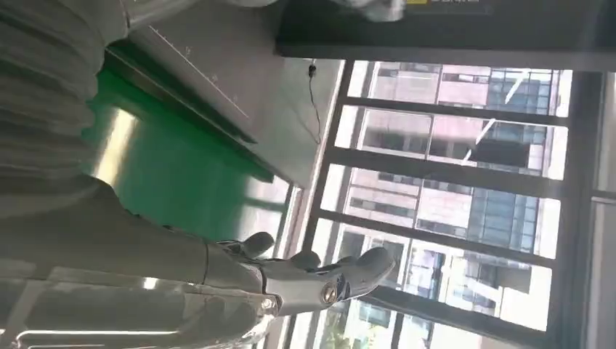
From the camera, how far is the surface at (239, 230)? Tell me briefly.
0.625 m, roughly.
